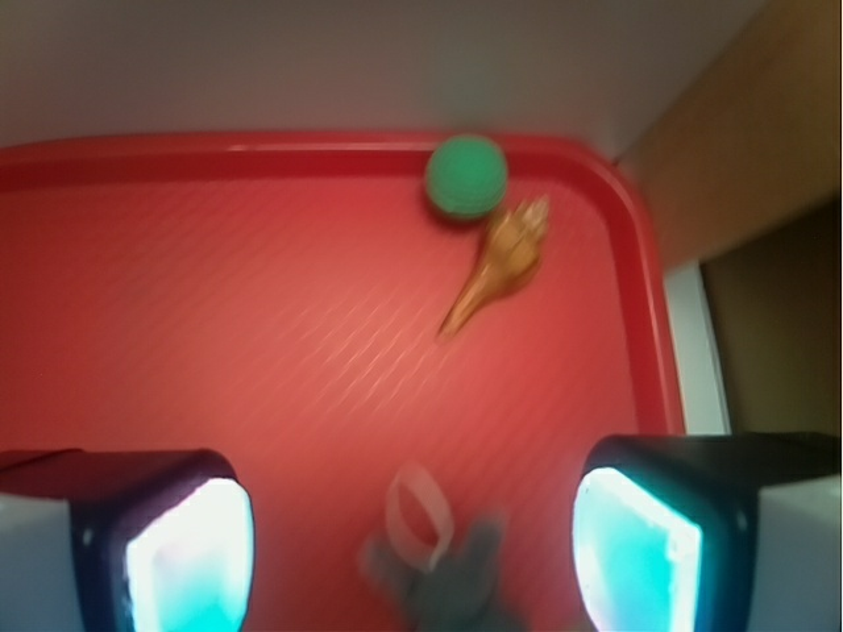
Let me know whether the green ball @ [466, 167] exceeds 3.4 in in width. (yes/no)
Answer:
No
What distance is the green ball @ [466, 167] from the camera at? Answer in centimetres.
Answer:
Roughly 19.9 cm
